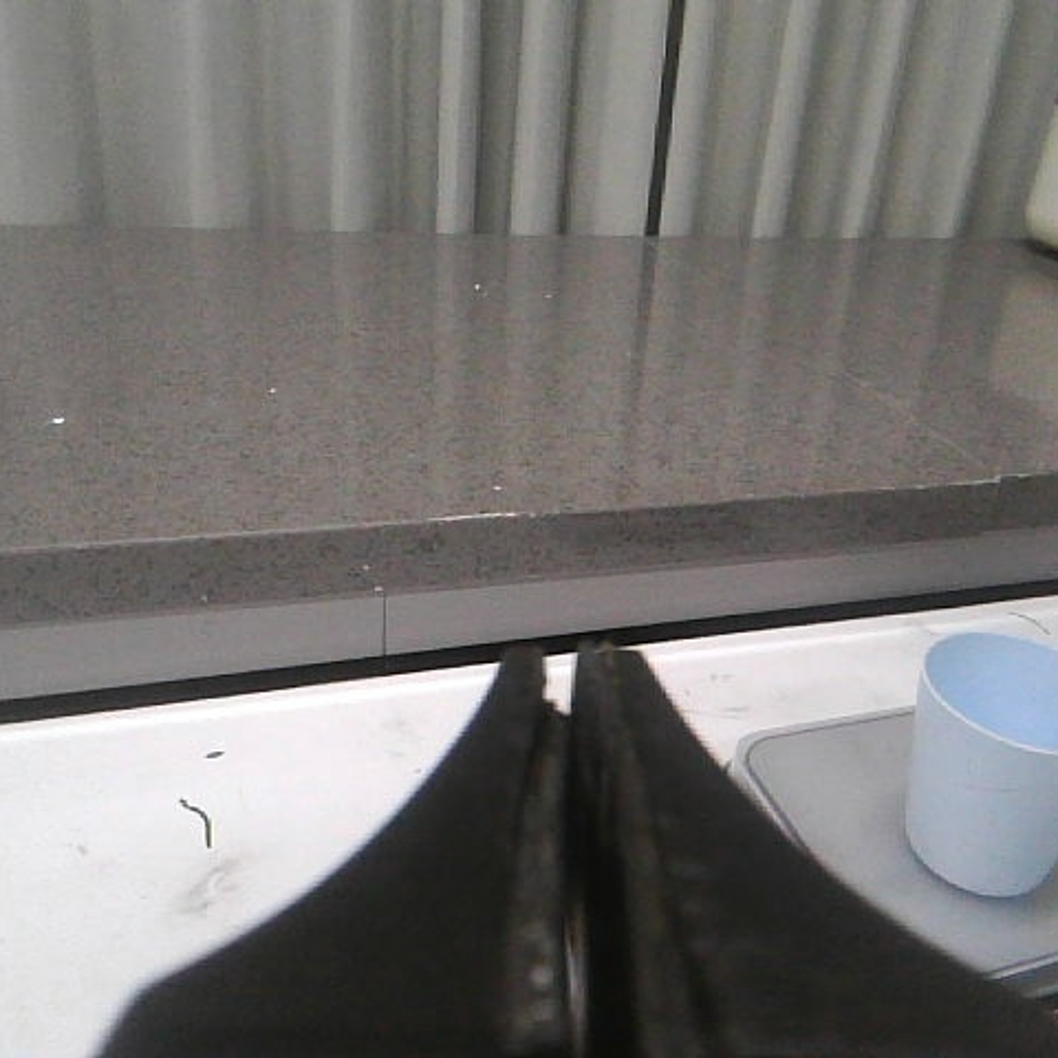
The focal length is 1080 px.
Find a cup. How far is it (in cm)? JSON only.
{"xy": [986, 816], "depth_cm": 40.6}
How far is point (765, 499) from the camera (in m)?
0.613
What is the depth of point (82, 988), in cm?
40.4
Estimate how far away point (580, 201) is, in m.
1.198
